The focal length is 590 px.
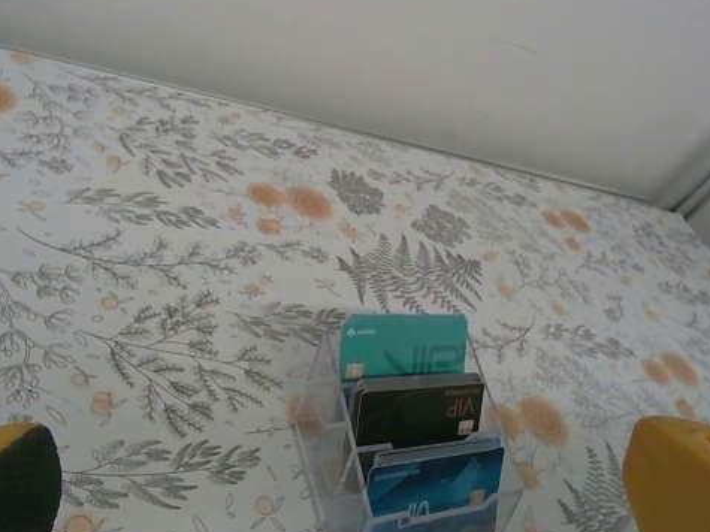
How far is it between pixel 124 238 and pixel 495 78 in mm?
490

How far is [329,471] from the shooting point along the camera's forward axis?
1.037 feet

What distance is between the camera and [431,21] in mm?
619

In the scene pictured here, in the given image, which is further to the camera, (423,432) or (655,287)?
(655,287)

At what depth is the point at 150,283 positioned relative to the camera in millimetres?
375

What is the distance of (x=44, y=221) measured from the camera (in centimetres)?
36.9

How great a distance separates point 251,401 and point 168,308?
8.0 centimetres

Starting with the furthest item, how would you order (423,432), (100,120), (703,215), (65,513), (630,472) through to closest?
(703,215), (100,120), (423,432), (65,513), (630,472)

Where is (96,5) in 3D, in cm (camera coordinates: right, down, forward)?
(-24.0, -24.2, 51.9)

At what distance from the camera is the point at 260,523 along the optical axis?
1.003 ft

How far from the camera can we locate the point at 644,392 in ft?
1.740

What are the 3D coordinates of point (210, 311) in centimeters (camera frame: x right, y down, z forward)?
(-9.4, 2.9, 38.1)

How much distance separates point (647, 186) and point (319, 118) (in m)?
0.551

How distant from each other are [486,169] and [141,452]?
522mm

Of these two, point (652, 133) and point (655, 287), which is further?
point (652, 133)

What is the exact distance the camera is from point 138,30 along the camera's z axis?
21.52 inches

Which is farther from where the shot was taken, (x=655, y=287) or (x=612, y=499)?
(x=655, y=287)

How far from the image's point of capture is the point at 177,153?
0.474 metres

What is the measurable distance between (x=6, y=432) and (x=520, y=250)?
56.4 centimetres

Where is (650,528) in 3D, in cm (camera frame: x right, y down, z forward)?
(4.4, 3.9, 9.2)

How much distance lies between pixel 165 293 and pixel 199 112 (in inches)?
8.69

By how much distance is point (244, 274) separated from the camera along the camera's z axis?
1.368 ft

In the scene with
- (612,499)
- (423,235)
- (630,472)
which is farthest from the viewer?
(423,235)
